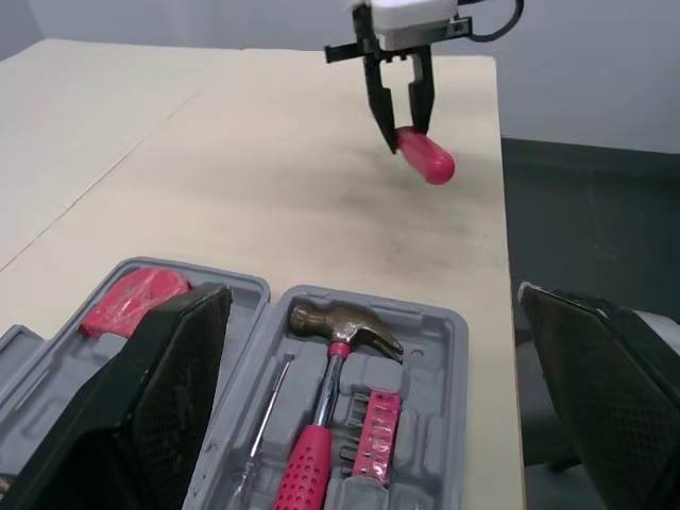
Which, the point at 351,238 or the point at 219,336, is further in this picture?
the point at 351,238

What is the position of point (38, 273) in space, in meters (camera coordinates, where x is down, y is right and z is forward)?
(0.014, -0.241, 0.327)

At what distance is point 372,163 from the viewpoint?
0.424 metres

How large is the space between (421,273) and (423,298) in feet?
0.078

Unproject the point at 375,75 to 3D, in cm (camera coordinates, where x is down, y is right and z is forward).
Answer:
(-13.9, 2.5, 32.1)

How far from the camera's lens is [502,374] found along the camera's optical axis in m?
0.250

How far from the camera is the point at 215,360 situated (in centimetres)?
8.9

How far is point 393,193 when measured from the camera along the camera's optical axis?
386 mm

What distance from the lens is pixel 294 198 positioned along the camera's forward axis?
386 millimetres

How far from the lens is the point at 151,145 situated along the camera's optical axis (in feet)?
1.542

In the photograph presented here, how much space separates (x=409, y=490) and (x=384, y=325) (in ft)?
0.295

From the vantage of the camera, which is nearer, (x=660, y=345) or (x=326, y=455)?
(x=660, y=345)

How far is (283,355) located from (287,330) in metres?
0.019

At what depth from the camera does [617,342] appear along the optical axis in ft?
0.223

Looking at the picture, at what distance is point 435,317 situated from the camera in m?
0.255

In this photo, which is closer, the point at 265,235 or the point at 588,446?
the point at 588,446

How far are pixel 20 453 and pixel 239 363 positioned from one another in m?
0.119

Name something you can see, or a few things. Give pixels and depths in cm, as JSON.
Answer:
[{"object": "screwdriver", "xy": [424, 155], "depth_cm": 30.8}]
